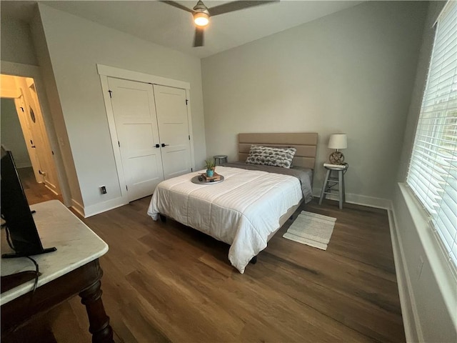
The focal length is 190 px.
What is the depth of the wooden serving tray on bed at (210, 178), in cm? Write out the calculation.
Edge pixels: (198, 178), (221, 176)
Real span ~ 29.3 cm
Span in the image = sqrt((221 - 198)**2 + (178 - 176)**2) = 23 px
Distance from the camera = focal length * real span / span in the image = 190 * 29.3 / 23 = 242.0 cm
